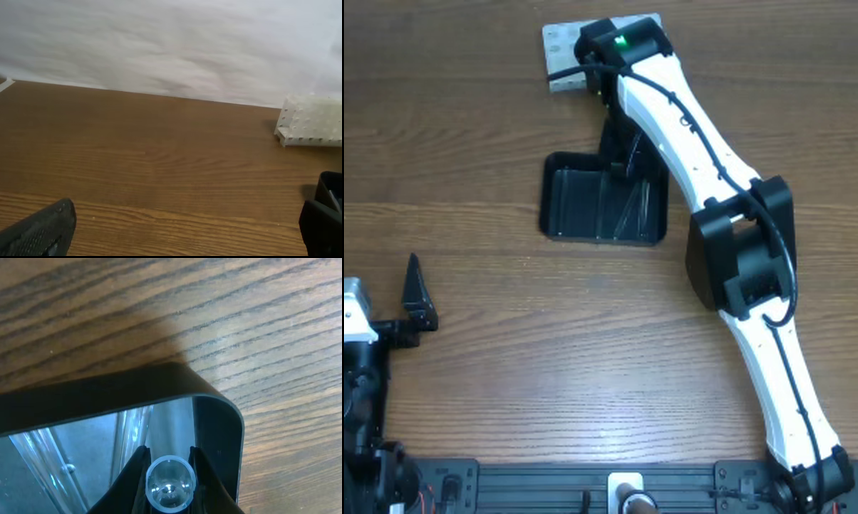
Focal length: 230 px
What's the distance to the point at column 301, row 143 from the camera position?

roughly 45.1 cm

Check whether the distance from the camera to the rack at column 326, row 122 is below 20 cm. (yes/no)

no

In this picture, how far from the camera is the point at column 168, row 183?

roughly 35.0 cm

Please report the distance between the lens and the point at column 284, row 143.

roughly 45.2 cm

